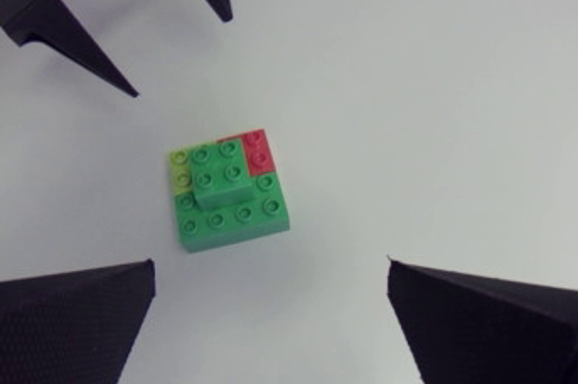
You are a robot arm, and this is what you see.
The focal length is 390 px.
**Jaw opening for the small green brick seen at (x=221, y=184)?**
approximately 3.2 cm

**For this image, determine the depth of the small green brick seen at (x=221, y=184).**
approximately 20.6 cm

